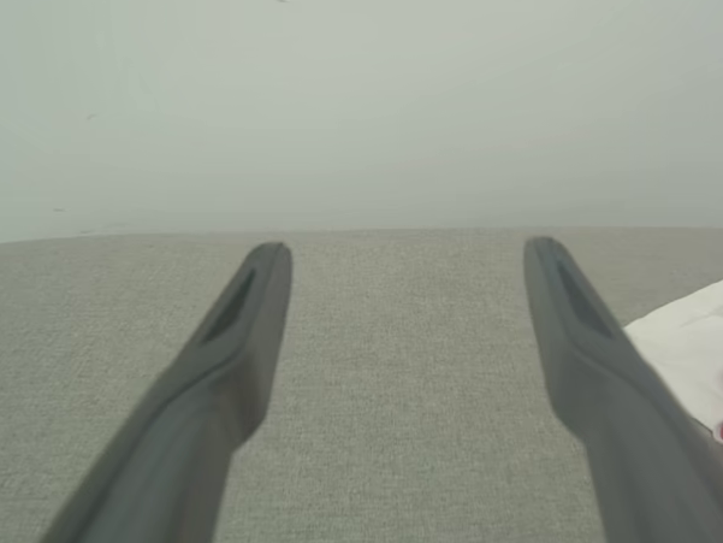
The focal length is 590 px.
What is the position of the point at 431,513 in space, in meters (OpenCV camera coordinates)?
(0.030, 0.104, 0.262)

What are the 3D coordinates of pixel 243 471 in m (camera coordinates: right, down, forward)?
(-0.054, 0.091, 0.288)

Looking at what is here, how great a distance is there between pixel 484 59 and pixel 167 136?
35.1 centimetres

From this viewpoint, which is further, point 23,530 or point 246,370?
point 23,530

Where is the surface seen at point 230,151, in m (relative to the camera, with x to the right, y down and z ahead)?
(-0.144, -0.134, 0.659)

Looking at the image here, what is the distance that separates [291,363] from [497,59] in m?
0.408

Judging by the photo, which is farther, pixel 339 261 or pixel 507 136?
pixel 507 136

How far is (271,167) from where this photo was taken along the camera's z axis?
0.667 m

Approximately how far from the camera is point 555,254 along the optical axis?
96 millimetres

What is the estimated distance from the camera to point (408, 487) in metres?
0.274

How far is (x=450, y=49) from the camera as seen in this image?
1.927 feet

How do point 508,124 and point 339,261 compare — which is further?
point 508,124

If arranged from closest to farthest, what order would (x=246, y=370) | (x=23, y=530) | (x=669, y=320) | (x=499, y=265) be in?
(x=246, y=370)
(x=23, y=530)
(x=669, y=320)
(x=499, y=265)

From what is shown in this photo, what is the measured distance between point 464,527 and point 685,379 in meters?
0.152

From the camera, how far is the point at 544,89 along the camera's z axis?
604mm

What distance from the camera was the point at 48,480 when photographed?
0.292 metres

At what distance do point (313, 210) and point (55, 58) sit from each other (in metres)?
0.304

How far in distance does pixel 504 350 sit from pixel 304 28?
0.404 metres

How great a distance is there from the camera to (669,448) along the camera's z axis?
0.063m

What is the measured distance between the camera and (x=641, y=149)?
2.079 feet

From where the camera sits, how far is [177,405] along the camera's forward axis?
0.246 ft

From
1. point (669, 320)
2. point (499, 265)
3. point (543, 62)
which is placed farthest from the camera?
point (543, 62)

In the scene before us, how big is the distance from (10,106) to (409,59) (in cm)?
42.5
